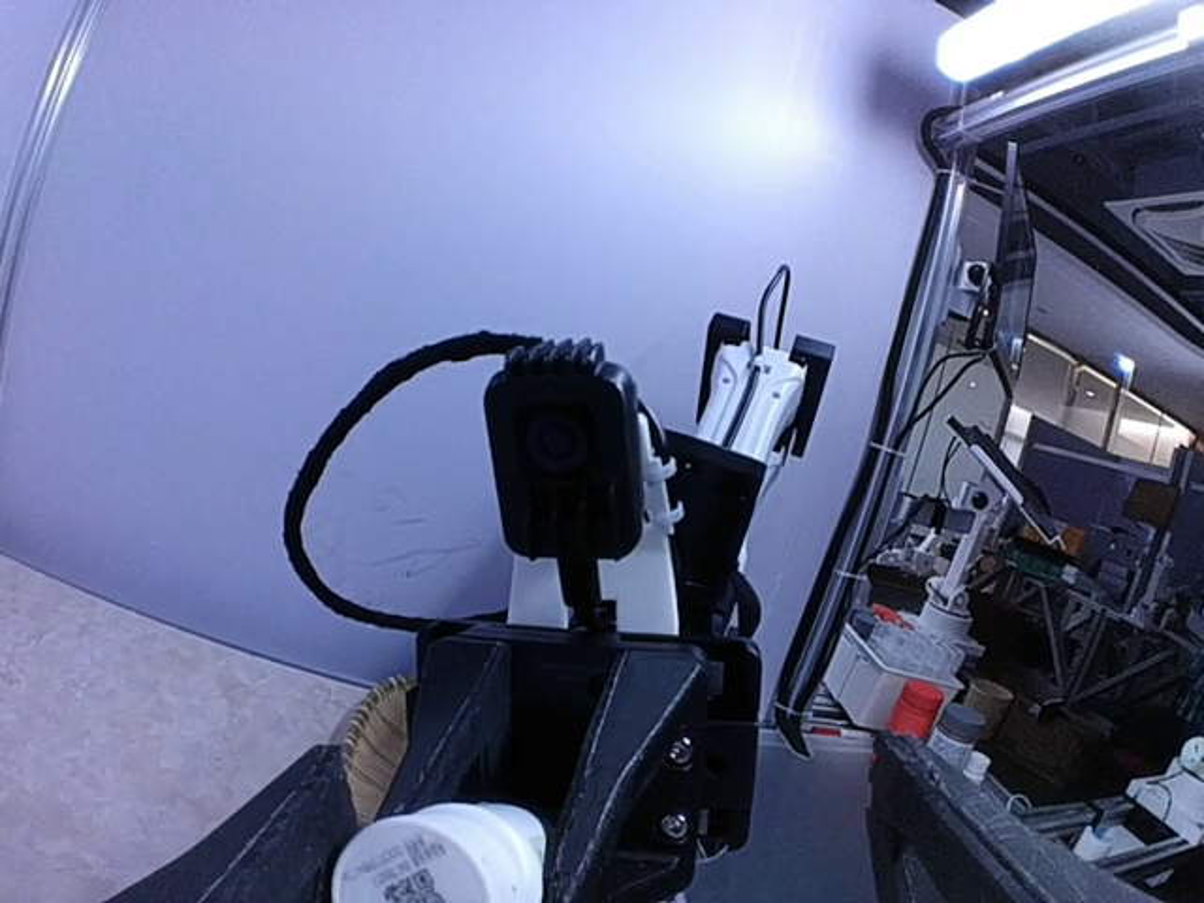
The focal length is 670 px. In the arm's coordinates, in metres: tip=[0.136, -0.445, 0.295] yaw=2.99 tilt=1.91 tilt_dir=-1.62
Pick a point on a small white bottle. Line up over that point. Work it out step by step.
Small white bottle: pixel (437, 862)
Spot straight below the gripper: (580, 868)
Offset right in the picture ~ -0.022 m
Offset up in the picture ~ -0.016 m
Picture right, in the arm's axes = (cos(yaw), sin(yaw)) = (cos(2.99), sin(2.99)) = (-0.989, 0.151)
Picture up, in the arm's axes = (-sin(yaw), cos(yaw)) = (-0.151, -0.989)
Move = offset right * picture right + offset up * picture up = -0.022 * (-0.989, 0.151) + (-0.016) * (-0.151, -0.989) = (0.024, 0.013) m
New position = tip + move = (0.136, -0.445) + (0.024, 0.013) = (0.160, -0.432) m
Length of the move = sqrt(0.024**2 + 0.013**2) = 0.027 m
Already lined up (within 0.02 m)? 0.027 >= 0.02, so no
